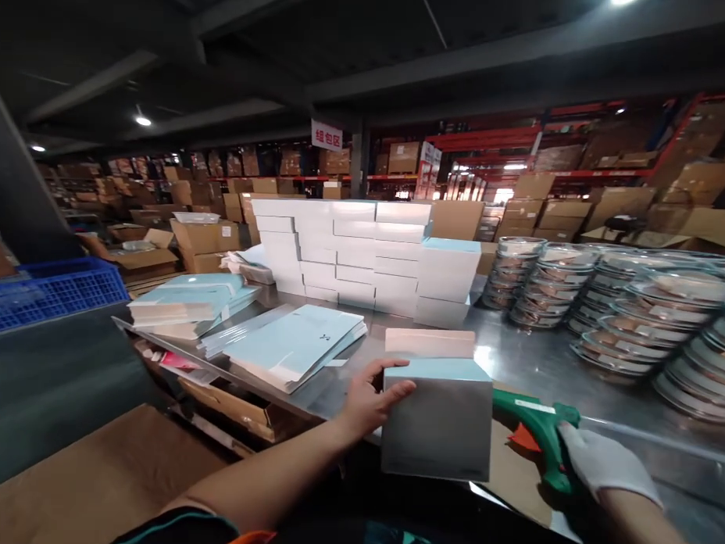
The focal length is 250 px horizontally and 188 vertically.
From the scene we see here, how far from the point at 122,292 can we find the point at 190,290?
98.20 inches

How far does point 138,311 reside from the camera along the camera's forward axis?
2.075 feet

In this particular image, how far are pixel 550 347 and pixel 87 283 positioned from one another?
10.639ft

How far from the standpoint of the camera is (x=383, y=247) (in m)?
0.732

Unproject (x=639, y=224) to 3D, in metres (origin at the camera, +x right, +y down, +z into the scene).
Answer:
(2.156, -0.484, 2.048)

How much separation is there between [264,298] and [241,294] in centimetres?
29.9

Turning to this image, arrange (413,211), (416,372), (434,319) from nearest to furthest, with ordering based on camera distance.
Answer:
(416,372)
(413,211)
(434,319)

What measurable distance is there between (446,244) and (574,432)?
0.531 metres

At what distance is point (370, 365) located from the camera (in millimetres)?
352

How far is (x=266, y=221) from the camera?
834 millimetres

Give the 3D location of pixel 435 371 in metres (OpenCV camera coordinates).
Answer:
(0.100, 0.181, 0.342)

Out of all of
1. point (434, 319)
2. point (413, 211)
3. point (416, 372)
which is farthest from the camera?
point (434, 319)

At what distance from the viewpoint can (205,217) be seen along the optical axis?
2786mm

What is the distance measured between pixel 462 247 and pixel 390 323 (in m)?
0.440

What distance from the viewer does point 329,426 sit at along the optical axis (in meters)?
0.313

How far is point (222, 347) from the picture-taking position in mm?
601

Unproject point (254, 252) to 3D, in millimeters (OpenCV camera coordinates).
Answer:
(-520, -121, 1173)

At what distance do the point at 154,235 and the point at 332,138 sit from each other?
3845 millimetres

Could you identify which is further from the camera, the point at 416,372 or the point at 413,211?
the point at 413,211

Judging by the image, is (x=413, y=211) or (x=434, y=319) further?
(x=434, y=319)

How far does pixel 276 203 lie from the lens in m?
0.795

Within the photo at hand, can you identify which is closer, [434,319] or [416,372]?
[416,372]

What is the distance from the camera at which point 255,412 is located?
0.780 meters
